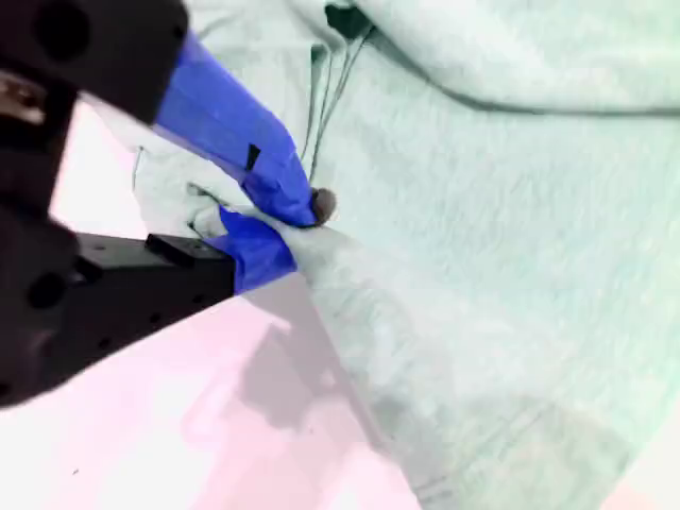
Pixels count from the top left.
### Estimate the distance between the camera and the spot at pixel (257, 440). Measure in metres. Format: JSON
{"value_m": 0.18}

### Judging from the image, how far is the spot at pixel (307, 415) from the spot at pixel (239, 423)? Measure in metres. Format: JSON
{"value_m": 0.03}

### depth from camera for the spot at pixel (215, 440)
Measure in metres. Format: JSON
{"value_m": 0.19}

